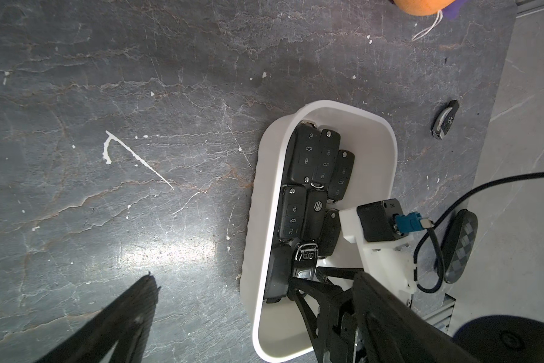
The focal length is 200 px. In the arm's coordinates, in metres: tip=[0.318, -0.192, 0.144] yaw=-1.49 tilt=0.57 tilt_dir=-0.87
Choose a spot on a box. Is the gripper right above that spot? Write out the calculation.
Box: pixel (374, 150)
Where the gripper would land: (197, 208)
Gap right in the image: about 0.207 m
Gap up in the image: about 0.050 m
Image right, in the arm's axes = (cos(yaw), sin(yaw)) = (cos(-1.49), sin(-1.49)) = (0.081, -0.997)
Image up, in the arm's axes = (-sin(yaw), cos(yaw)) = (0.997, 0.081)
Move = gap right * image right + gap up * image up = 0.207 * (0.081, -0.997) + 0.050 * (0.997, 0.081) = (0.067, -0.202) m
New position = tip + move = (0.318, -0.192) + (0.067, -0.202) = (0.385, -0.394) m
Length of the move = sqrt(0.067^2 + (-0.202)^2) = 0.213 m
Lined up (within 0.02 m)? 0.213 >= 0.02, so no
